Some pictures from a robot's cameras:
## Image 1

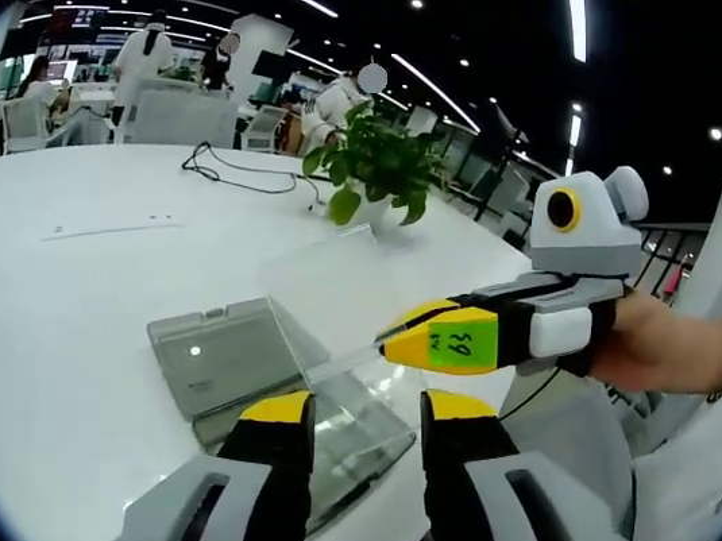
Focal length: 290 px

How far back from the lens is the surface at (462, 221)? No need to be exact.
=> 149 cm
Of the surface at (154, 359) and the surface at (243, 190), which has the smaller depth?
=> the surface at (154, 359)
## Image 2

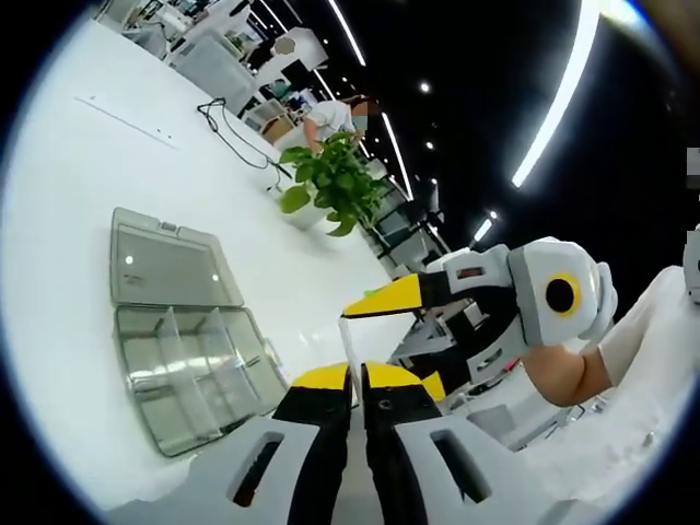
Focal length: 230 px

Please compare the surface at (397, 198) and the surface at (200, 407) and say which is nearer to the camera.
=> the surface at (200, 407)
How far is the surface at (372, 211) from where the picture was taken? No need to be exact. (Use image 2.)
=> 69 cm
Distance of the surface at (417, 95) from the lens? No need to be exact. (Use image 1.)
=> 472 cm
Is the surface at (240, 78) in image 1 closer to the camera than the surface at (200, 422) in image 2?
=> no
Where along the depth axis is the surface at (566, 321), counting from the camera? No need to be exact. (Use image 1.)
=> 10 cm
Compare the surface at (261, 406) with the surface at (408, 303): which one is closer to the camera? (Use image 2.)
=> the surface at (408, 303)
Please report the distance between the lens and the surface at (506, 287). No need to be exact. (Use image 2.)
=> 14 cm
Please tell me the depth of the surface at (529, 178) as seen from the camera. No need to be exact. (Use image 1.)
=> 467 cm
